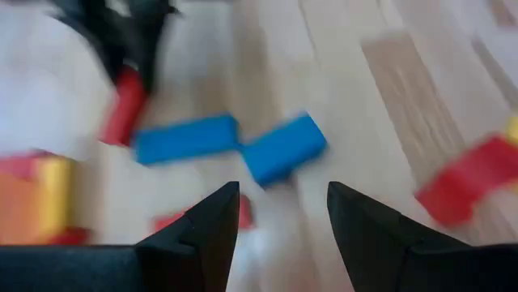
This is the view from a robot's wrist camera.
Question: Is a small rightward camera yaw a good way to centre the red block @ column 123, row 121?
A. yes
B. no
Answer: B

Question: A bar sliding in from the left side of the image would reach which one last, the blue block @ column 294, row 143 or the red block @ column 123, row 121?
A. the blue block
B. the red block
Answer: A

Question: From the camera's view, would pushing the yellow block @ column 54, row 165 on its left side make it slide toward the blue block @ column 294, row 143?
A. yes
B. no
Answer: A

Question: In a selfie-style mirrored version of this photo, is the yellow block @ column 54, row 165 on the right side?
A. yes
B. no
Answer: A

